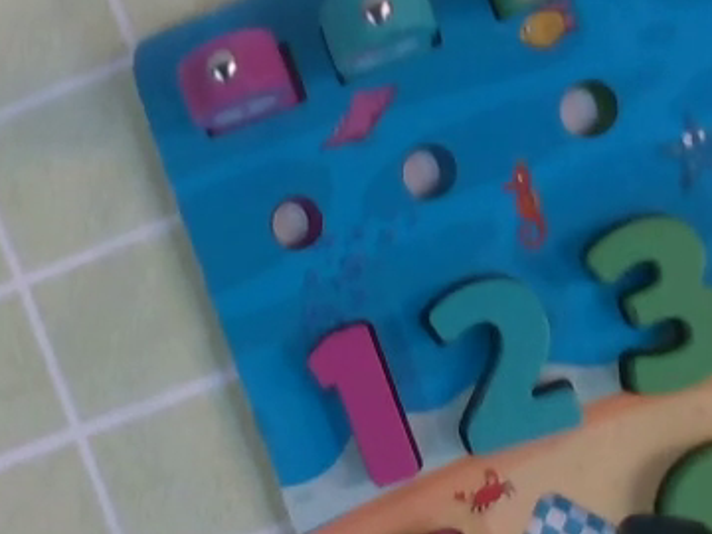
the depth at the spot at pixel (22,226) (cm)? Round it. 29 cm
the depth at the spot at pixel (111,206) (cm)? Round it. 29 cm
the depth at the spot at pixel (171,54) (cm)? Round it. 29 cm
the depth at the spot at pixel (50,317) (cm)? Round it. 29 cm
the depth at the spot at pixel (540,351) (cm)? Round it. 27 cm
